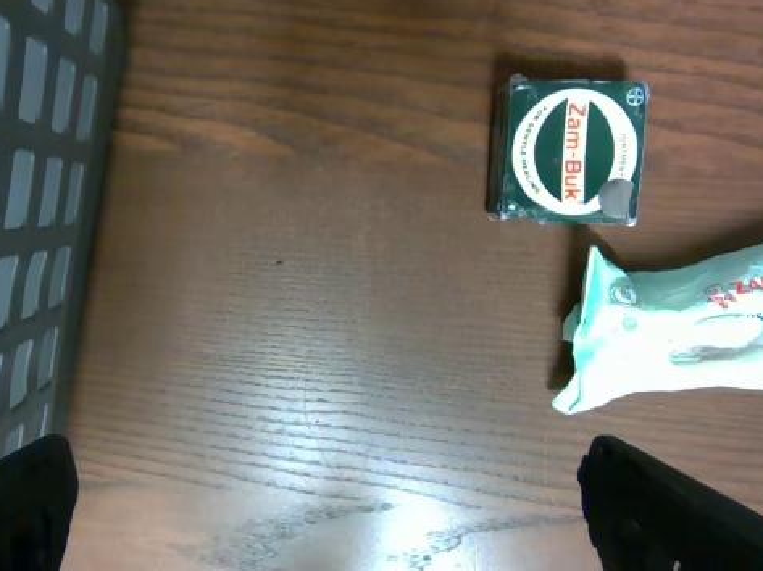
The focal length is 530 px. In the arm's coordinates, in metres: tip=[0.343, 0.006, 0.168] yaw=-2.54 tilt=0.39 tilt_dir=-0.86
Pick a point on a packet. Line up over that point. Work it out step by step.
Packet: pixel (715, 323)
Going straight down, the gripper lands at: (337, 323)
Gap right in the picture ≈ 0.166 m
Gap up in the picture ≈ 0.009 m
Picture right, in the arm's axes = (cos(yaw), sin(yaw)) = (cos(-2.54), sin(-2.54)) = (-0.824, -0.566)
Picture up, in the arm's axes = (-sin(yaw), cos(yaw)) = (0.566, -0.824)
Move = gap right × picture right + gap up × picture up = 0.166 × (-0.824, -0.566) + 0.009 × (0.566, -0.824) = (-0.132, -0.101) m
Goal = tip + move = (0.343, 0.006) + (-0.132, -0.101) = (0.211, -0.095) m
Distance to move = √((-0.132)² + (-0.101)²) = 0.166 m
Lined up to begin with (within 0.02 m)? 0.166 ≥ 0.02, so no
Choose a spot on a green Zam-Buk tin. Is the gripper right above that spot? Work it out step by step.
Green Zam-Buk tin: pixel (568, 137)
Going straight down, the gripper lands at: (337, 323)
Gap right in the picture ≈ 0.104 m
Gap up in the picture ≈ 0.089 m
Picture right, in the arm's axes = (cos(yaw), sin(yaw)) = (cos(-2.54), sin(-2.54)) = (-0.824, -0.566)
Picture up, in the arm's axes = (-sin(yaw), cos(yaw)) = (0.566, -0.824)
Move = gap right × picture right + gap up × picture up = 0.104 × (-0.824, -0.566) + 0.089 × (0.566, -0.824) = (-0.035, -0.132) m
Goal = tip + move = (0.343, 0.006) + (-0.035, -0.132) = (0.308, -0.126) m
Distance to move = √((-0.035)² + (-0.132)²) = 0.137 m
Lined up (within 0.02 m)? 0.137 ≥ 0.02, so no
